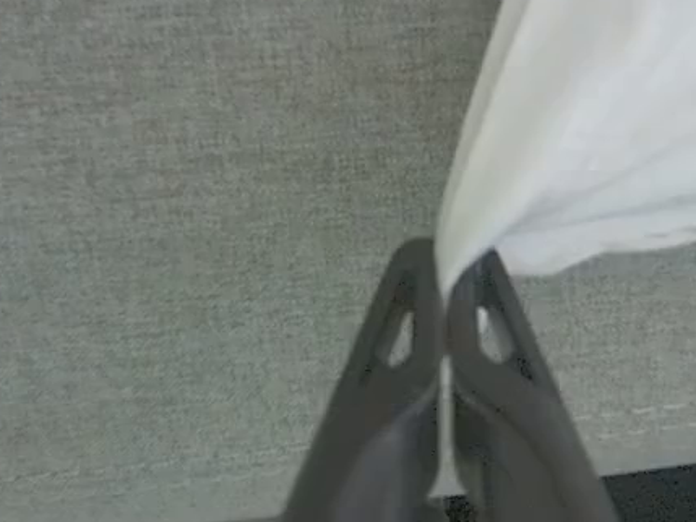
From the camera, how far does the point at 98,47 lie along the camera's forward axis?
13.4 centimetres

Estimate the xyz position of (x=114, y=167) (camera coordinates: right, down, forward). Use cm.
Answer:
(-4.0, -1.6, 13.9)

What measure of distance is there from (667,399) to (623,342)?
0.69 inches

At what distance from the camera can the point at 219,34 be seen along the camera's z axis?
13.3 cm

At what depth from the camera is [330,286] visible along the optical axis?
0.145 metres

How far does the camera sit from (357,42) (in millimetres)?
133

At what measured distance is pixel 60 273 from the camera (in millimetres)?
144

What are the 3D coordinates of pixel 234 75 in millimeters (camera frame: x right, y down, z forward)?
(-19, -32, 135)

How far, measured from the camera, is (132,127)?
137mm

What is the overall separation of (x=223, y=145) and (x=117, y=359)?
4.4cm

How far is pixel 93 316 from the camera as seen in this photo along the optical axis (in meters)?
0.146

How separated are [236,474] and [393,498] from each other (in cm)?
9.2

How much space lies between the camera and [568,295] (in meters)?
0.150

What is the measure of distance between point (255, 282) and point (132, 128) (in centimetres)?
3.4

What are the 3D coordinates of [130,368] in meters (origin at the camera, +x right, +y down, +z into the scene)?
(-0.039, 0.019, 0.150)

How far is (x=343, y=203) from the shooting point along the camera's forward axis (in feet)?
0.460

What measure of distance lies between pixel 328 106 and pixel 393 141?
13 millimetres

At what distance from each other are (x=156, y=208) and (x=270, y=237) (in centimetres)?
2.0
